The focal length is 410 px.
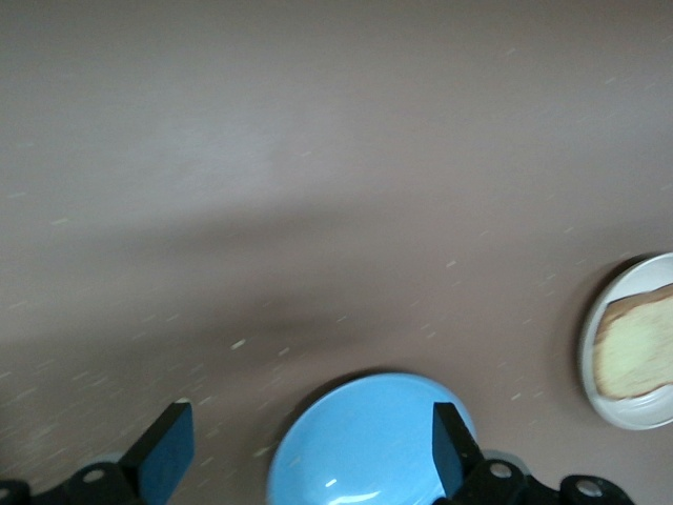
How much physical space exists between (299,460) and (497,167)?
328mm

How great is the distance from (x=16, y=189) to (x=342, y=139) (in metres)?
0.247

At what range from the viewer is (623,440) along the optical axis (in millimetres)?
475

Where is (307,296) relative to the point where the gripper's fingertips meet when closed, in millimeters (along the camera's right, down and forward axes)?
(-18, -28, 194)

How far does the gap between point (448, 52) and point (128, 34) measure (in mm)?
254

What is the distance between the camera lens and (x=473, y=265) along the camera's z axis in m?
0.391

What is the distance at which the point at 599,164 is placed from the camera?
404 mm

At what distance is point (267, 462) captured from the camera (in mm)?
376

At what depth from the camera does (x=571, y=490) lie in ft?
0.309

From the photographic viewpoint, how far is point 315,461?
38.0cm

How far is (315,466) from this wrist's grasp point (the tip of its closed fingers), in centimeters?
25.6

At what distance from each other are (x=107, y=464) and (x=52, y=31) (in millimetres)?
309

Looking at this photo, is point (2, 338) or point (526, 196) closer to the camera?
point (2, 338)

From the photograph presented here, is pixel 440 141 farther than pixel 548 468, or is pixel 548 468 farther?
pixel 548 468

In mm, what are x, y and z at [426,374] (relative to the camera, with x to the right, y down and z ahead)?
(84, 114, 399)

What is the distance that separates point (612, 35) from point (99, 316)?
0.522 metres

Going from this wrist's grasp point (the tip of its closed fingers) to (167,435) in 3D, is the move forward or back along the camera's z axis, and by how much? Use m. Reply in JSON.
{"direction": "back", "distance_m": 0.036}

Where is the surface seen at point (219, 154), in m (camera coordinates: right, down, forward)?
(-0.096, -0.082, 0.322)

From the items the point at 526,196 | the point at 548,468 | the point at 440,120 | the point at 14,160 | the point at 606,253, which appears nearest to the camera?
the point at 14,160

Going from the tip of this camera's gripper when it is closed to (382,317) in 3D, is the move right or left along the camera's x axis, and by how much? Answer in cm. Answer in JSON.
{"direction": "right", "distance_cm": 4.9}

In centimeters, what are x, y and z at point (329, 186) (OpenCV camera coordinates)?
(-0.9, -6.0, 34.6)

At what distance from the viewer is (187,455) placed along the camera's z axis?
146 millimetres

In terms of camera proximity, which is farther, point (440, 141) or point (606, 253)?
point (606, 253)

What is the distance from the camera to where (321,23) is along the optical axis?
32.3cm

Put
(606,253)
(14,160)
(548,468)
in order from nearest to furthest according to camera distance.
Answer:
(14,160), (606,253), (548,468)

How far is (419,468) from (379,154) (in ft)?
1.022

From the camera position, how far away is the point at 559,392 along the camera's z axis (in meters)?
0.441
